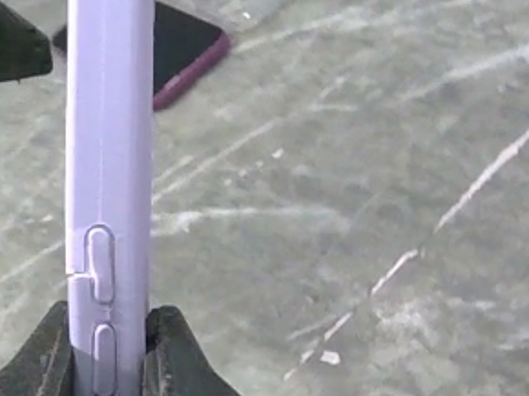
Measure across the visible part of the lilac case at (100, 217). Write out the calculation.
True span ≈ 1.2 cm
Endpoints: (66, 217), (150, 217)
Span in pixels = 150 - 66 = 84 px
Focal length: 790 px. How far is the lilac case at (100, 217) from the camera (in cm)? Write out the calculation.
Distance from the camera = focal length × true span / span in pixels = 790 × 1.2 / 84 = 11.3 cm
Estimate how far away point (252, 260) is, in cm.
39.1
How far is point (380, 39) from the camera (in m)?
0.445
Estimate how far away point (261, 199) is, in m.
0.413
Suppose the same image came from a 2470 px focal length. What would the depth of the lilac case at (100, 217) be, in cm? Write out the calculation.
Distance from the camera = focal length × true span / span in pixels = 2470 × 1.2 / 84 = 35.3 cm
